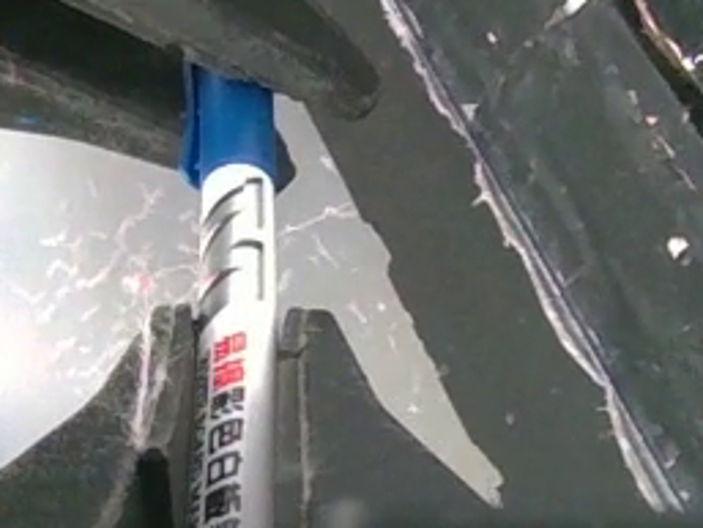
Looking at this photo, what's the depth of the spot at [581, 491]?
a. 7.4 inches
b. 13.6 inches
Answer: b
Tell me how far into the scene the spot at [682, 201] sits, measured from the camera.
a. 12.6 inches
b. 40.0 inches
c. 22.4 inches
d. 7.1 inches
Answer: a
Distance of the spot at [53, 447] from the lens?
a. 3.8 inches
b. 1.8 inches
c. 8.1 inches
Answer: a
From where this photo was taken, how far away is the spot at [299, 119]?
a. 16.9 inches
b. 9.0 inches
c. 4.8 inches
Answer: a
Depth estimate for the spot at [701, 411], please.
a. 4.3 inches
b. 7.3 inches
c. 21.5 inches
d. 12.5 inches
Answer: d
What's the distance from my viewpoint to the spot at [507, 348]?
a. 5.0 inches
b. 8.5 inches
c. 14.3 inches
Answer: c
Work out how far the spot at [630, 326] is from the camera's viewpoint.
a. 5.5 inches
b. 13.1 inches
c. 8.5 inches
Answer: b
